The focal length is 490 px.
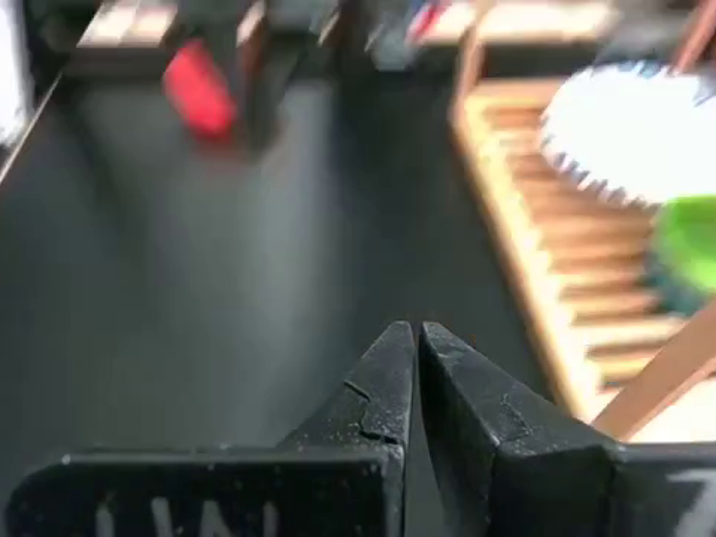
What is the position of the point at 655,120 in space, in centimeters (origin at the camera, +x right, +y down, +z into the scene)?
(28.4, -14.2, 45.5)

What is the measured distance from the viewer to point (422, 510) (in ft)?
0.898

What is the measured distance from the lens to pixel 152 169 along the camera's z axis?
470 millimetres

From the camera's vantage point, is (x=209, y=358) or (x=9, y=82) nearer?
(x=209, y=358)

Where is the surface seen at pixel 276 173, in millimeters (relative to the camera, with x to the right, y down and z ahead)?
(-75, -89, 467)

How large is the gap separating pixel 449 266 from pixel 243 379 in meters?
0.178

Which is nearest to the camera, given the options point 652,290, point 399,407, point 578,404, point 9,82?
point 399,407

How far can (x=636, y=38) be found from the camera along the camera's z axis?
62.8 cm

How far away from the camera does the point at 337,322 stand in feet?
1.173

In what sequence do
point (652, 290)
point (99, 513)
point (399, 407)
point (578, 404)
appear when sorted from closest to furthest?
1. point (99, 513)
2. point (399, 407)
3. point (578, 404)
4. point (652, 290)

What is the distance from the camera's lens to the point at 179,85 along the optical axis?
50.4 centimetres

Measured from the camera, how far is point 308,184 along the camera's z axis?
17.99 inches

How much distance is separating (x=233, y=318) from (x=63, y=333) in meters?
0.116

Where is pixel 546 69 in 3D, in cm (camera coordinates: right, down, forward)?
(22.9, -24.2, 58.6)

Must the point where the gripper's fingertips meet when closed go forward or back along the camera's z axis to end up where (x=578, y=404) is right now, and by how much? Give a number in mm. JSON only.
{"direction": "forward", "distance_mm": 194}

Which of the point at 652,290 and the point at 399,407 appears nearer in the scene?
the point at 399,407

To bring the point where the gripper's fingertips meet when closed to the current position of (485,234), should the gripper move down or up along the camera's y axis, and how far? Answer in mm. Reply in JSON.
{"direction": "up", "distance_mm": 47}

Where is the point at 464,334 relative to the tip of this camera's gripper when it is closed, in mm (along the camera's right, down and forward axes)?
(61, 29, 242)

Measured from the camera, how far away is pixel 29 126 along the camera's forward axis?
0.513m

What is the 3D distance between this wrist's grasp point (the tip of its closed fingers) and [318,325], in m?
0.252

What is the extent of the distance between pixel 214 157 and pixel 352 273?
20.0 cm

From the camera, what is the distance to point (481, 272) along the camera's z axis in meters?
0.389

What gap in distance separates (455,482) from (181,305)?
0.325 meters

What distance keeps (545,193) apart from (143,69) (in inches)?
18.10

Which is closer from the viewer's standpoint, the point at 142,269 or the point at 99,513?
the point at 99,513

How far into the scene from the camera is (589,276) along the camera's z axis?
375mm

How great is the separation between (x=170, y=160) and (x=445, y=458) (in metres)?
0.462
